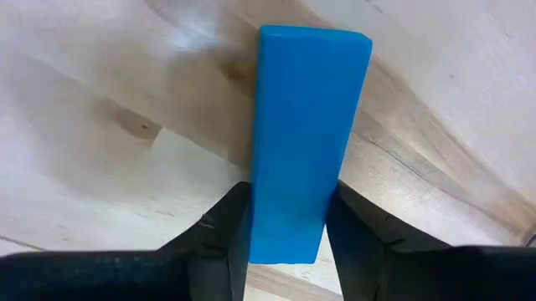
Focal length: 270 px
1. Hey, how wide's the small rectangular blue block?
2.9 centimetres
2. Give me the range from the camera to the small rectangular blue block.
7.4 centimetres
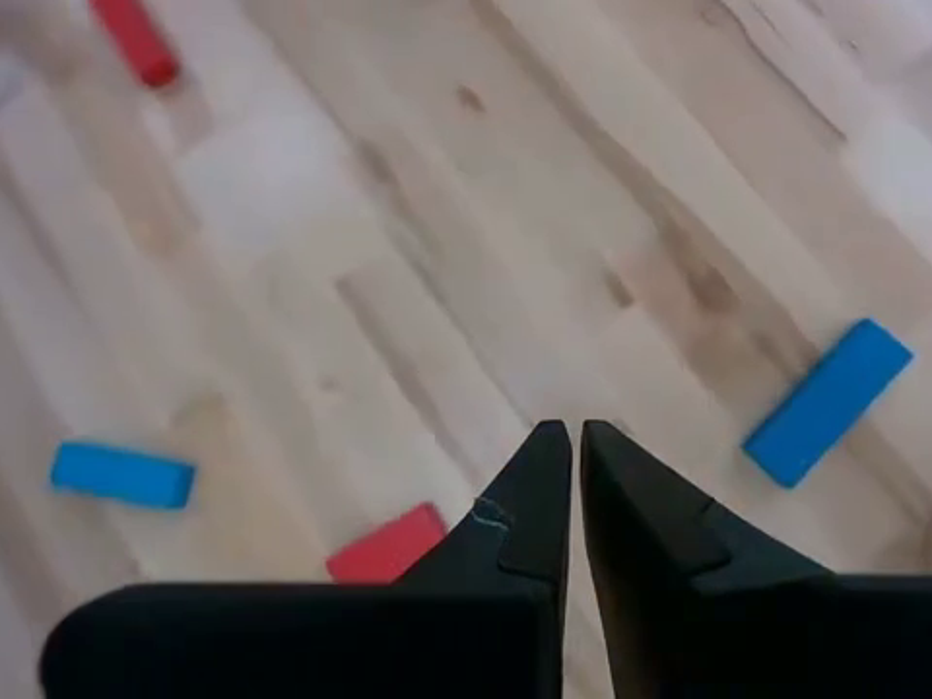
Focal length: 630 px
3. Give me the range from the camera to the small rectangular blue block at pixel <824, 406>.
30.7 centimetres
